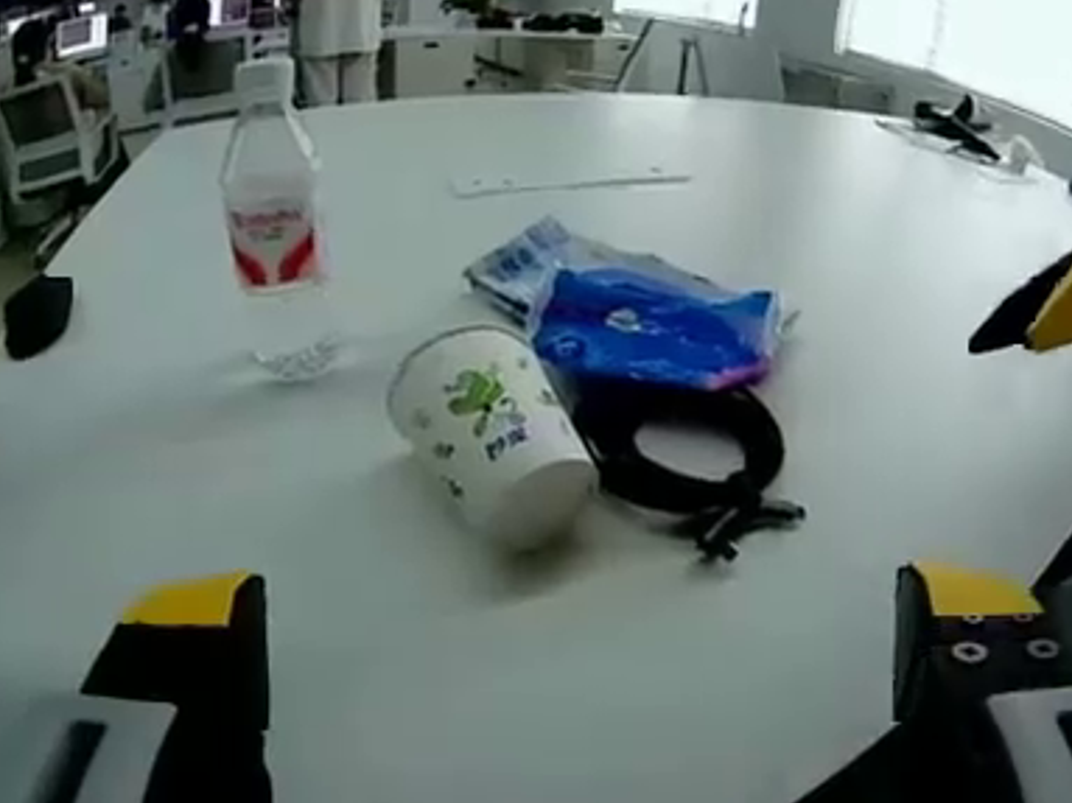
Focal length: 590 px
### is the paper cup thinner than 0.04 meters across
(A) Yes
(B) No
(B)

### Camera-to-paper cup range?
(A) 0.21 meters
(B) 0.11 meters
(A)

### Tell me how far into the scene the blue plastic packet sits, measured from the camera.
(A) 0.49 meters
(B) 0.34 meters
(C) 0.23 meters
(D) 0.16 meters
(B)

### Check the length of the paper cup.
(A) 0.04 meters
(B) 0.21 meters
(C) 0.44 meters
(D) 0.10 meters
(D)

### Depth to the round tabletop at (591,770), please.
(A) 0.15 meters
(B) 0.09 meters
(A)

